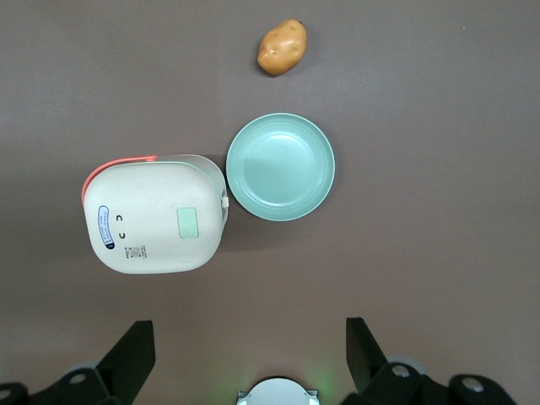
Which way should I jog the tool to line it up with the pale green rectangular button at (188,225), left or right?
Left
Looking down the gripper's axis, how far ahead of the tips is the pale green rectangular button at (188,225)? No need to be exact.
30 centimetres
